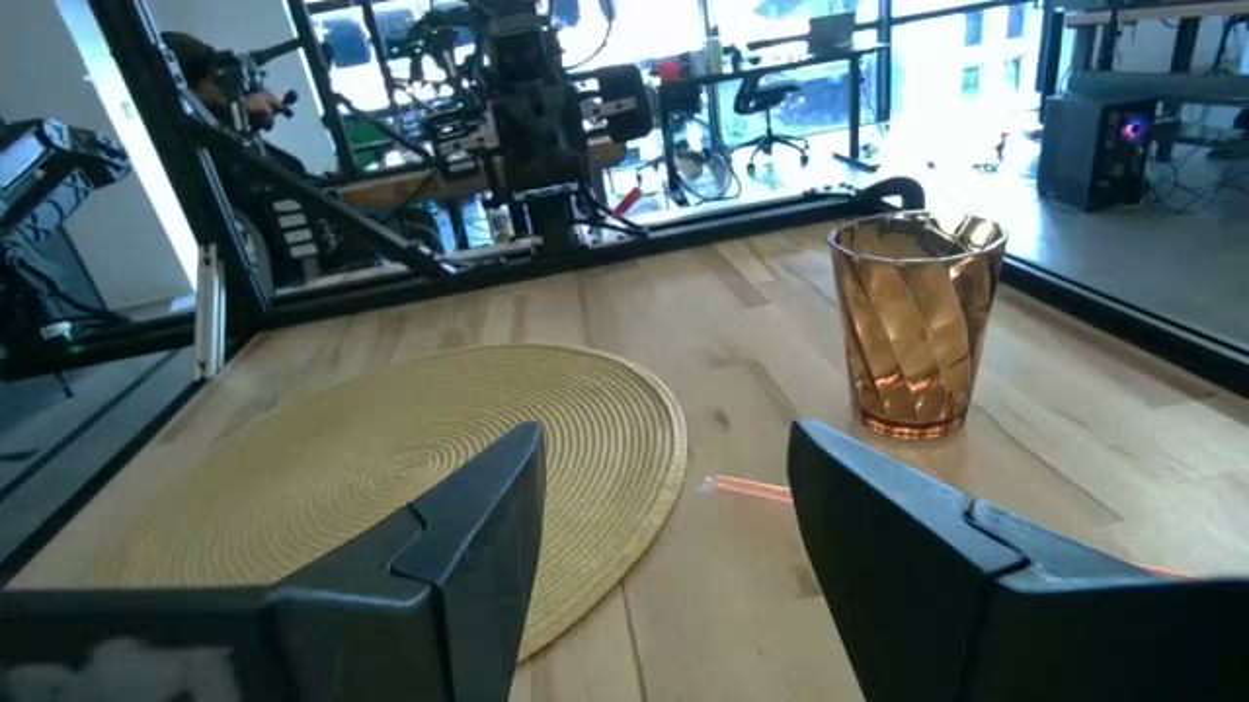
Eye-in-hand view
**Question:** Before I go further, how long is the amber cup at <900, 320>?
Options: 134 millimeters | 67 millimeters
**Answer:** 134 millimeters

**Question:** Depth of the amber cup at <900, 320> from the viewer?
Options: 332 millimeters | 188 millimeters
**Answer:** 332 millimeters

